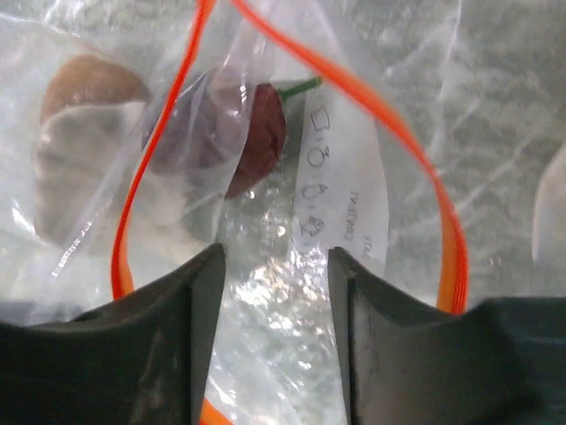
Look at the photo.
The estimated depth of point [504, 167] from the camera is 13.5 cm.
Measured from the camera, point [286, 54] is 16.2 cm away.
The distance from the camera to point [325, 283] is 17.6 cm.
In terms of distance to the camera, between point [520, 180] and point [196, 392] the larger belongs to point [520, 180].
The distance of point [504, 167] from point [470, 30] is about 5.4 cm.
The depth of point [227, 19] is 17.0 cm.
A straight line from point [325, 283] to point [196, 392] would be 8.8 cm long.
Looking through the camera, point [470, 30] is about 13.1 cm away.
